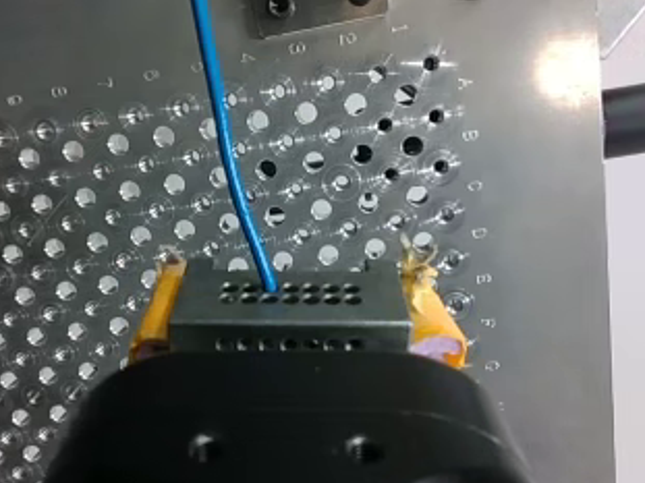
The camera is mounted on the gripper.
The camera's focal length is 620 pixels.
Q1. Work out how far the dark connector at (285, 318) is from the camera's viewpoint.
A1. 11.3 cm

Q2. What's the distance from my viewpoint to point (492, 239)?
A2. 26.0 cm

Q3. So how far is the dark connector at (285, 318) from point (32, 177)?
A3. 19.9 cm

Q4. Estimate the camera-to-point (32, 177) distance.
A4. 26.6 cm

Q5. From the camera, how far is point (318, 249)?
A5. 26.7 cm

